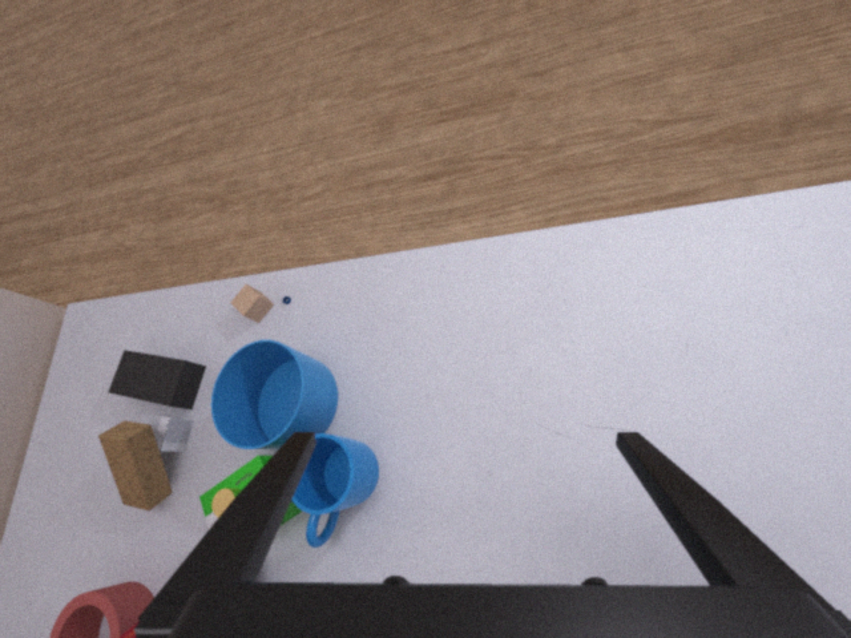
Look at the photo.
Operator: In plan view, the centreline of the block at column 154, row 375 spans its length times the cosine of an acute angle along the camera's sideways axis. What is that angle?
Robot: roughly 12°
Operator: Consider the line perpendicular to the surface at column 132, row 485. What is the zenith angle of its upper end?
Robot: roughly 36°
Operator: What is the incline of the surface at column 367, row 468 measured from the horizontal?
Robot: roughly 87°
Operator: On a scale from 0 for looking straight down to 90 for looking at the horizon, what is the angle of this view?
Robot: roughly 26°
